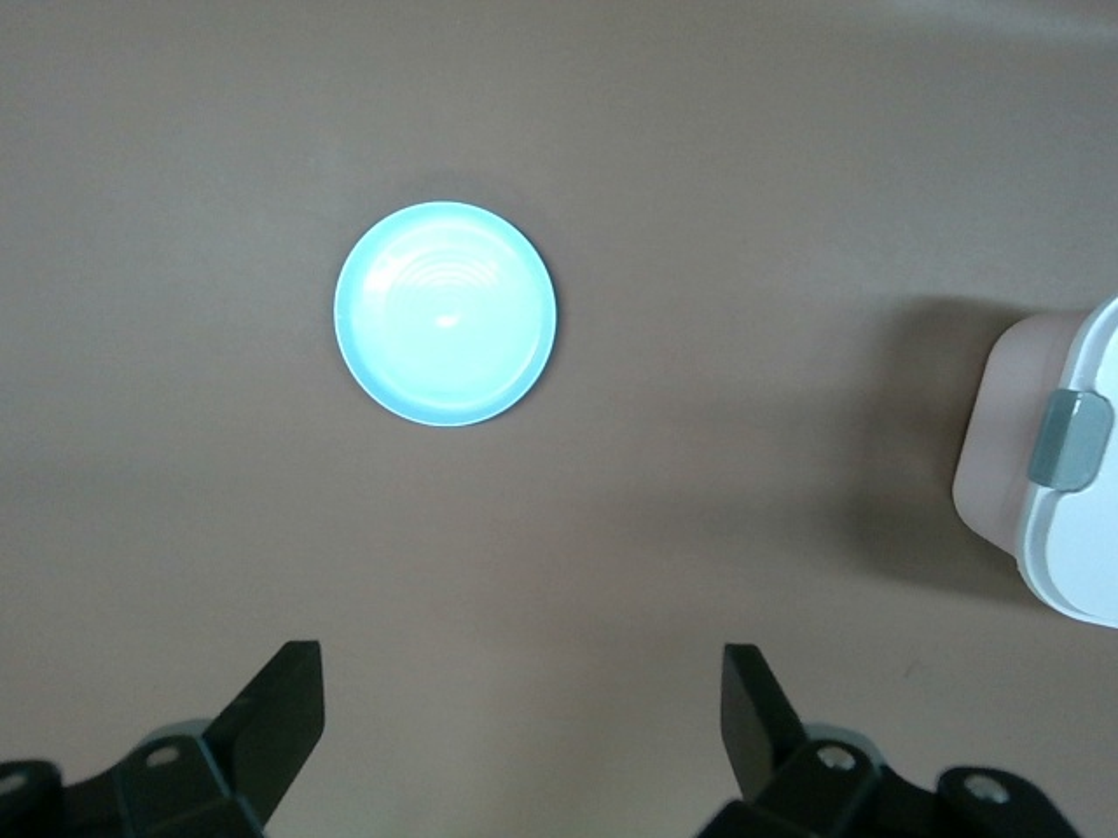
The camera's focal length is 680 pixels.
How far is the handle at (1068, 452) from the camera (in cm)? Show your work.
Real size ≈ 6.6 cm
Edge pixels: (1057, 490), (1087, 391)
Apparent size = √((1087 − 1057)² + (490 − 391)²) = 103 px
Depth = focal length × real size ÷ apparent size = 680 × 6.6 ÷ 103 = 43.6 cm
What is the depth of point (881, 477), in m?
0.597
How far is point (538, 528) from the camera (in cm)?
60.7
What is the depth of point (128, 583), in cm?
62.0
